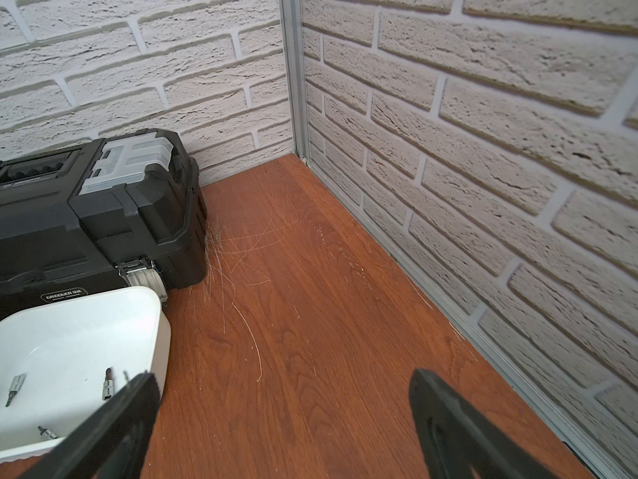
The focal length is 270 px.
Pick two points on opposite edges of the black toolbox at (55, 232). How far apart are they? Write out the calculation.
Actual size: about 21.9 cm
Edge pixels: (38, 154), (70, 297)
Size in the image = sqrt((70 - 38)^2 + (297 - 154)^2) = 147 px
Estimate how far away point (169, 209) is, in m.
0.34
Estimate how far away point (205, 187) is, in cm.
61.9
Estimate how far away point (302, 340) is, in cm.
35.8
